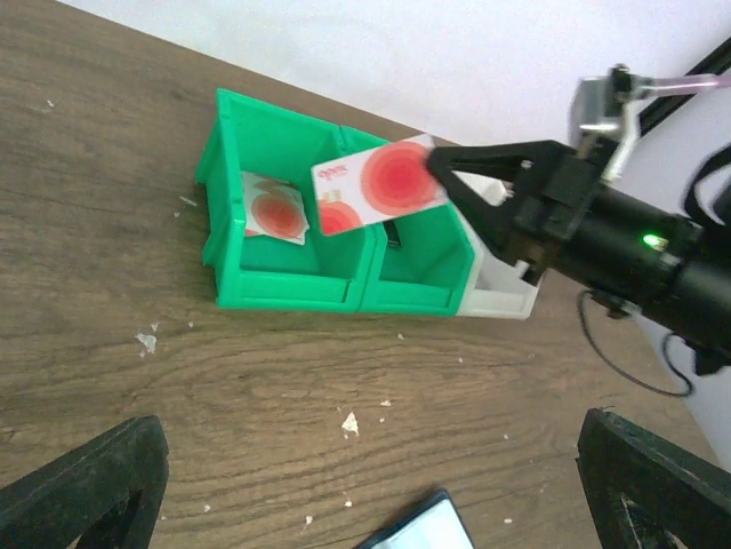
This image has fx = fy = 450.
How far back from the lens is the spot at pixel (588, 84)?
27.7 centimeters
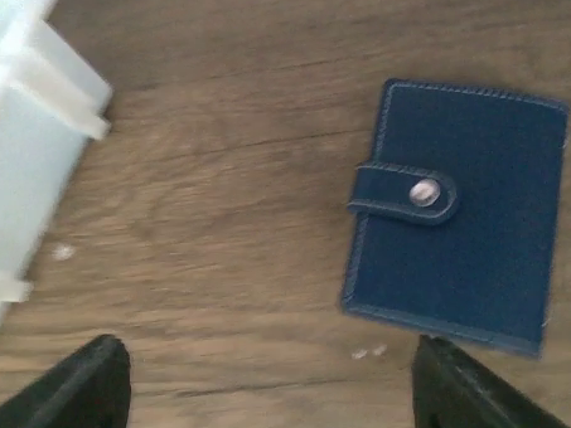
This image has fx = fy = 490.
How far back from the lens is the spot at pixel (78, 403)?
7.0 centimeters
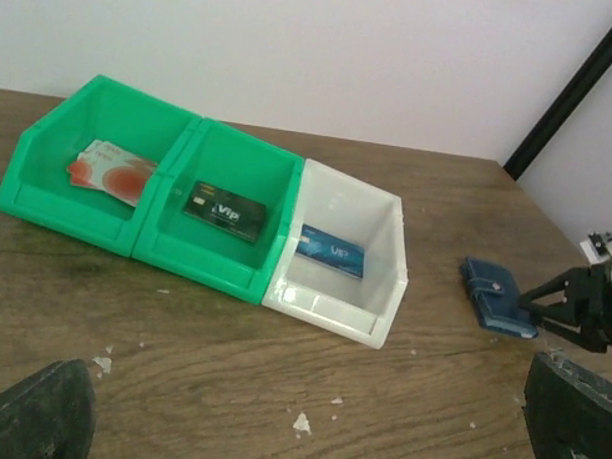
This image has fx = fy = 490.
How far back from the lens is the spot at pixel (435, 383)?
48.9 centimeters
